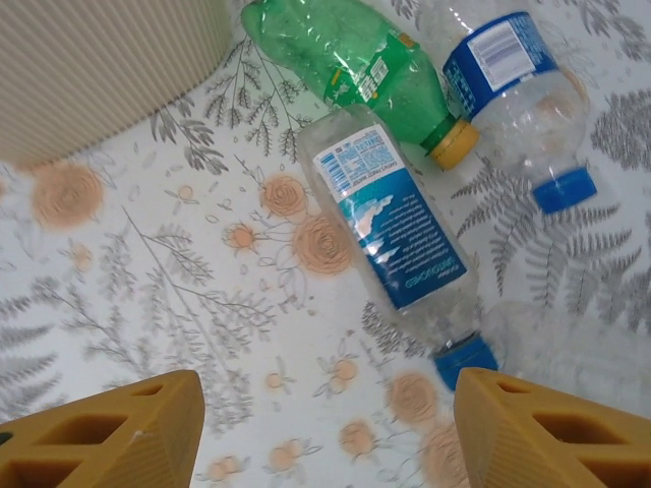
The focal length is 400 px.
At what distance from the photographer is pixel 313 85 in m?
0.243

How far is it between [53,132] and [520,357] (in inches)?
12.32

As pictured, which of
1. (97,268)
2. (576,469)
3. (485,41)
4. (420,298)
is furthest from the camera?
(97,268)

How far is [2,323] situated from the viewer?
0.243 metres

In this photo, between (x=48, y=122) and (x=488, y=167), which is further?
(x=488, y=167)

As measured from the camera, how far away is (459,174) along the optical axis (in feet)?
0.870

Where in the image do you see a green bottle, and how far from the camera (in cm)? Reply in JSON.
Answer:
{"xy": [351, 63], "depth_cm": 22.1}

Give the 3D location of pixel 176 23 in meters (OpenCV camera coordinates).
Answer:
(-0.085, -0.124, 0.225)

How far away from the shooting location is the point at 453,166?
246mm

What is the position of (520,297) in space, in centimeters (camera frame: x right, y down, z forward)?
(12.0, 3.4, 24.7)

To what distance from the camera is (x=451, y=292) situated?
0.194m

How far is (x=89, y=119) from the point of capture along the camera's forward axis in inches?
9.64

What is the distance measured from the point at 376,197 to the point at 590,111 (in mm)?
190

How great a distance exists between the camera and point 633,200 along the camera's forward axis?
0.262 metres

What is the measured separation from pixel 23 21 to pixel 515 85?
24.1 cm

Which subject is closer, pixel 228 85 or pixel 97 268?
pixel 97 268

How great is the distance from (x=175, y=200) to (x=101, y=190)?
5.0 cm

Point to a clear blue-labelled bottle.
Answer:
[395,229]

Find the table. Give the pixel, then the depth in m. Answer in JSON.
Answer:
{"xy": [153, 305], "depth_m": 0.246}

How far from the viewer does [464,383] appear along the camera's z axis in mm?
88
